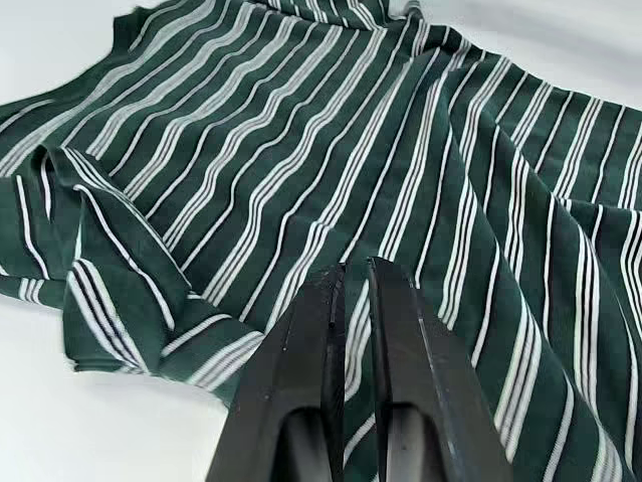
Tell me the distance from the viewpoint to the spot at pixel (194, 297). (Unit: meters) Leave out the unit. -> 0.150
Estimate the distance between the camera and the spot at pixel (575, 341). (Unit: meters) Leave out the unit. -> 0.150
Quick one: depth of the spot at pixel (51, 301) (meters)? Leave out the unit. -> 0.164
